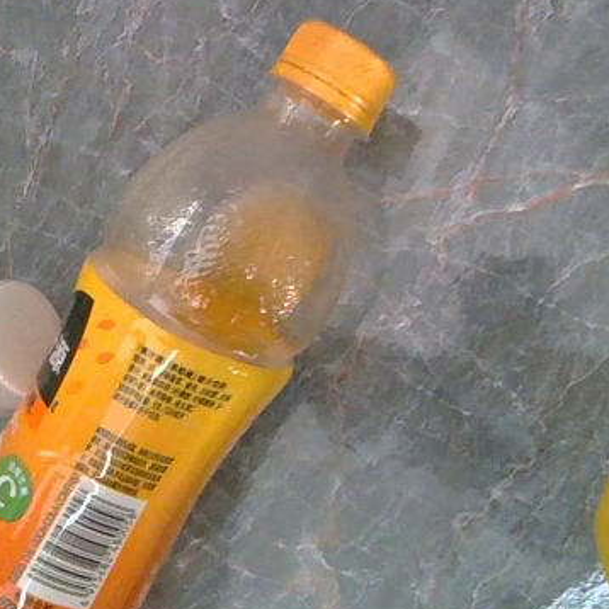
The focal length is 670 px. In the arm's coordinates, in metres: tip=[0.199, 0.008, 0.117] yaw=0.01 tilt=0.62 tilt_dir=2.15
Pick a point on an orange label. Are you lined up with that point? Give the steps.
Orange label: pixel (63, 524)
Going straight down, the gripper lands at: (398, 385)
Error right in the picture ≈ -0.071 m
Error up in the picture ≈ -0.029 m
Picture right, in the arm's axes = (cos(yaw), sin(yaw)) = (cos(0.01), sin(0.01)) = (1.000, 0.010)
Picture up, in the arm's axes = (-sin(yaw), cos(yaw)) = (-0.010, 1.000)
Move = error right × picture right + error up × picture up = -0.071 × (1.000, 0.010) + (-0.029) × (-0.010, 1.000) = (-0.071, -0.030) m
Target = tip + move = (0.199, 0.008) + (-0.071, -0.030) = (0.128, -0.022) m
Distance to move = √((-0.071)² + (-0.030)²) = 0.077 m
Lined up (within 0.02 m)? 0.077 ≥ 0.02, so no
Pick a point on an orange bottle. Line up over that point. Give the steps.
Orange bottle: pixel (215, 276)
Going straight down, the gripper lands at: (398, 385)
Error right in the picture ≈ -0.032 m
Error up in the picture ≈ 0.031 m
Picture right, in the arm's axes = (cos(yaw), sin(yaw)) = (cos(0.01), sin(0.01)) = (1.000, 0.010)
Picture up, in the arm's axes = (-sin(yaw), cos(yaw)) = (-0.010, 1.000)
Move = error right × picture right + error up × picture up = -0.032 × (1.000, 0.010) + 0.031 × (-0.010, 1.000) = (-0.032, 0.031) m
Target = tip + move = (0.199, 0.008) + (-0.032, 0.031) = (0.167, 0.039) m
Distance to move = √((-0.032)² + 0.031²) = 0.045 m
Lined up already (within 0.02 m)? 0.045 ≥ 0.02, so no
